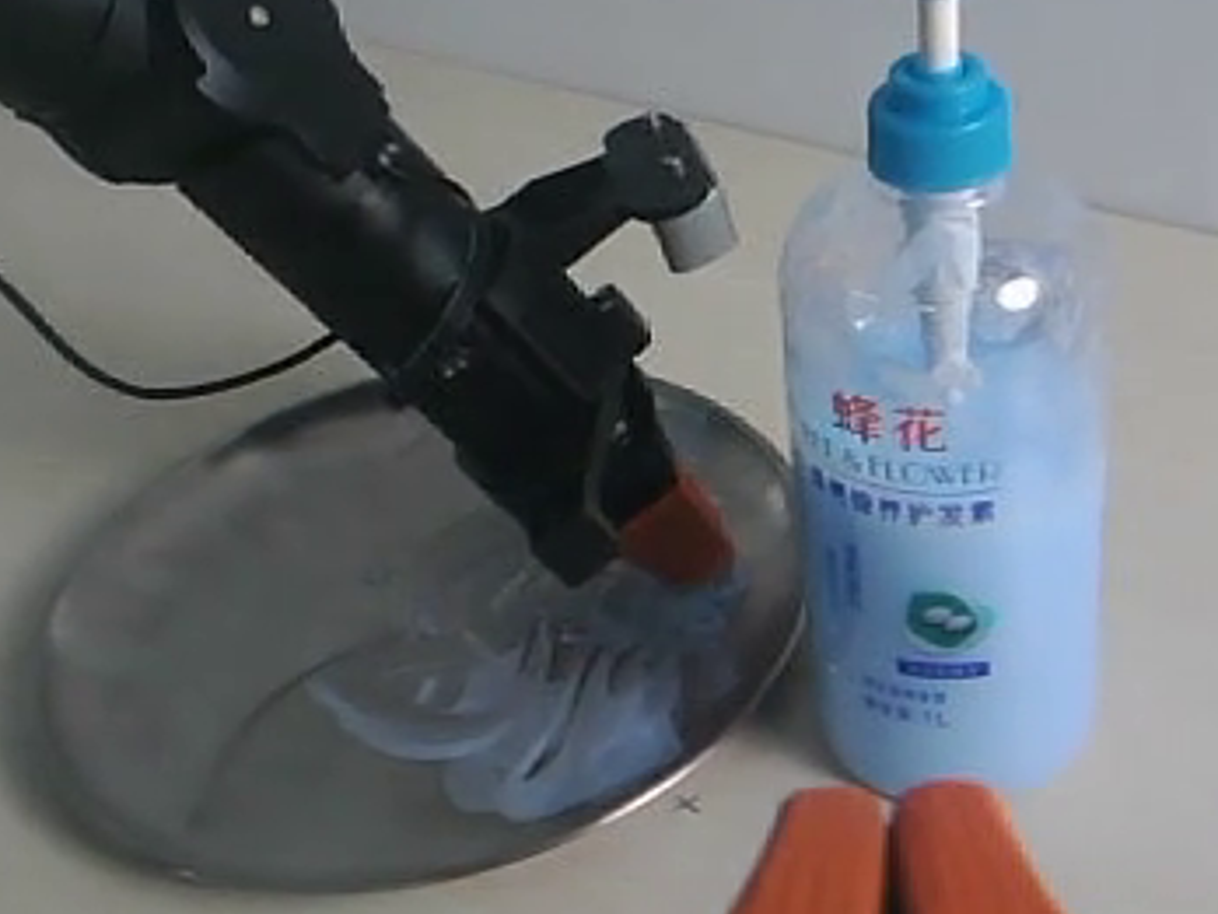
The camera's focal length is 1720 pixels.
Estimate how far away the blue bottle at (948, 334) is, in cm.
44.8
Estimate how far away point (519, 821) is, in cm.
52.1
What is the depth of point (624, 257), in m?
0.78
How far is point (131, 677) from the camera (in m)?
0.58
